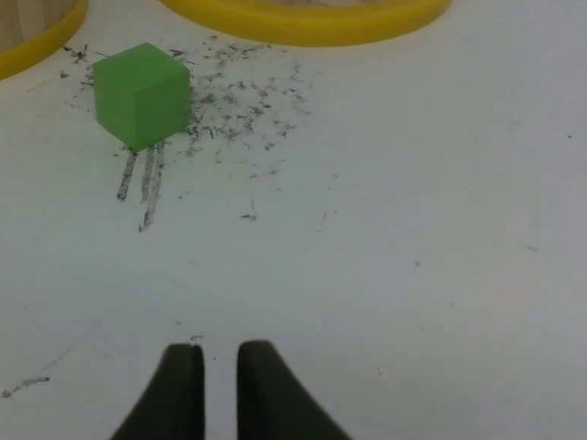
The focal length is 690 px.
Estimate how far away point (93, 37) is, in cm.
41.5
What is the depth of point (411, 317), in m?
0.266
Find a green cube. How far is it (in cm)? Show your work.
Pixel: (140, 76)
Endpoints: (97, 114), (189, 78)
Size in pixels = √((189 − 97)² + (114 − 78)²) = 99 px
Real size ≈ 5.0 cm
Depth = focal length × real size / size in pixels = 690 × 5.0 / 99 = 34.8 cm
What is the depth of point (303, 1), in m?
0.414
